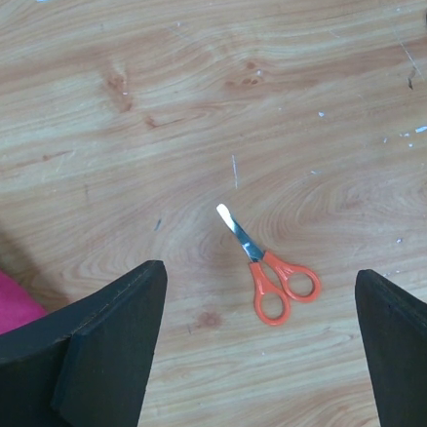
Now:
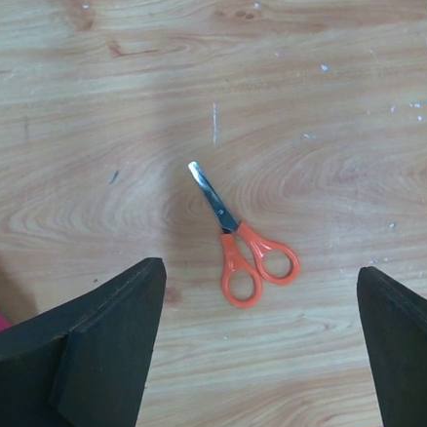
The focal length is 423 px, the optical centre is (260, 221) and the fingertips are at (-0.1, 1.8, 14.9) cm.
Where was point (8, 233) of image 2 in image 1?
[77, 279]
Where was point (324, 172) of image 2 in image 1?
[332, 200]
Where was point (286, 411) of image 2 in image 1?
[324, 418]
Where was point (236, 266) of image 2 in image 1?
[265, 289]
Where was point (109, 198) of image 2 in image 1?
[155, 242]
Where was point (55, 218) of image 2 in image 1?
[113, 263]
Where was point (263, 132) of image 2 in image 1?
[276, 173]
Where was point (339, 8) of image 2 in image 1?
[327, 64]
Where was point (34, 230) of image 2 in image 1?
[98, 274]
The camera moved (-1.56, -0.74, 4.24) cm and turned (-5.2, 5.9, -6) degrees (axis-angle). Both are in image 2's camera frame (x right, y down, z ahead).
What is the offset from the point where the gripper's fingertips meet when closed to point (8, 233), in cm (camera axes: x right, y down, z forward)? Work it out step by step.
Match in image 1: (77, 279)
Lens distortion: too large to triangulate
Estimated depth ≈ 23.6 cm
Right of the camera ≈ -14.3 cm
Down from the camera ≈ 0.7 cm
From the fingertips = (right, down, depth) - fingertips = (-14.3, 0.7, 23.6) - (-0.1, 1.8, 14.9) = (-14.2, -1.1, 8.7) cm
Would the fingertips close on that exact spot? no
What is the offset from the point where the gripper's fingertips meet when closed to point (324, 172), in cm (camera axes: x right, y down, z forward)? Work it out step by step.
Match in image 1: (332, 200)
Lens distortion: small
Without the rotation = (332, 200) rotated by (5.2, -5.9, 6) degrees = (292, 167)
Parallax in x = 292 - 324 = -32 px
Pixels from centre = 292 - 260 = 32 px
Depth = (focal length · move right - pixels from centre · move ahead) / parallax = (423 · (-1.56) - 32 · 4.24) / (-32) = (-659.88 - 135.68) / (-32) = -795.56 / (-32) = 24.9 cm
Right of the camera = (x - centre x) · depth / focal length = (324 - 260) · 24.9 / 423 = 3.8 cm
Down from the camera = (y - centre y) · depth / focal length = (172 - 221) · 24.9 / 423 = -2.9 cm
From the fingertips = (right, down, depth) - fingertips = (3.8, -2.9, 24.9) - (-0.1, 1.8, 14.9) = (3.9, -4.7, 10.0) cm
Would the fingertips close on that exact spot? no
